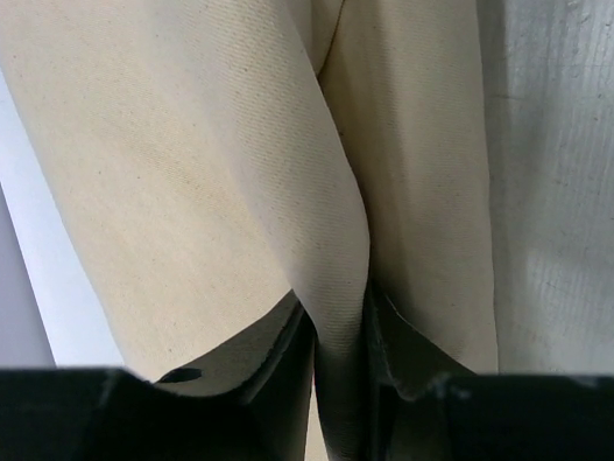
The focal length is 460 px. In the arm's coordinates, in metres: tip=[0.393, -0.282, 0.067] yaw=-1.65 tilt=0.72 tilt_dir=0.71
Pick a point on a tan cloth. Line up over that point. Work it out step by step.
Tan cloth: at (255, 123)
Spot straight below the gripper: (412, 238)
Offset right in the image ~ -0.002 m
Offset up in the image ~ 0.058 m
Image right, in the arm's axes = (cos(yaw), sin(yaw)) = (cos(-1.65), sin(-1.65)) = (-0.079, -0.997)
Image up, in the arm's axes = (-sin(yaw), cos(yaw)) = (0.997, -0.079)
Move = offset right * image right + offset up * image up = -0.002 * (-0.079, -0.997) + 0.058 * (0.997, -0.079) = (0.058, -0.003) m
New position = tip + move = (0.393, -0.282) + (0.058, -0.003) = (0.451, -0.285) m
Length of the move = sqrt(0.058**2 + (-0.003)**2) = 0.058 m
Lined up to begin with (within 0.02 m)? 0.058 >= 0.02, so no
